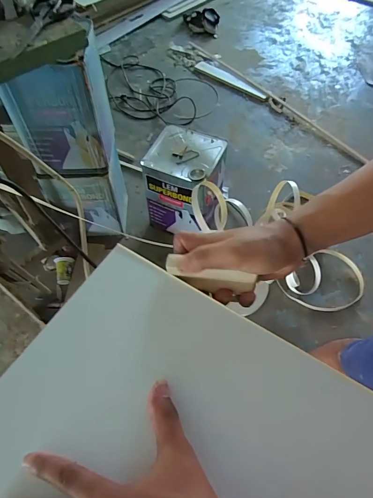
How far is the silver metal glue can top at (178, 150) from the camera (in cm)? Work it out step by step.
Opposite edges: (150, 147), (218, 164)
Physical size ≈ 23.8 cm
Size in pixels = √((218 − 150)² + (164 − 147)²) = 70 px
Focal length ≈ 340 px
Depth = focal length × physical size / size in pixels = 340 × 23.8 / 70 = 115.6 cm
